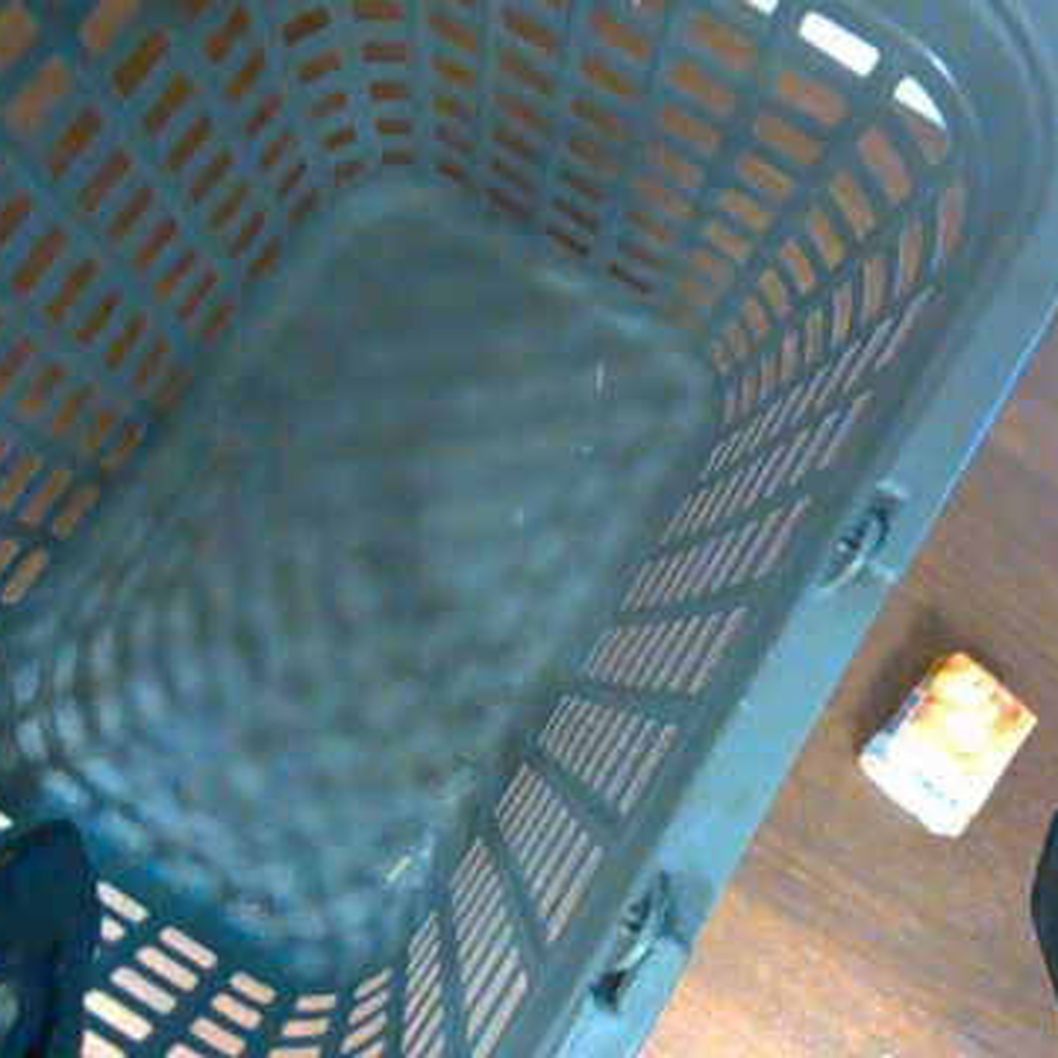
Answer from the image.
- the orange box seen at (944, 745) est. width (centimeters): 8
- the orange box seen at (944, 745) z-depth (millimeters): 472
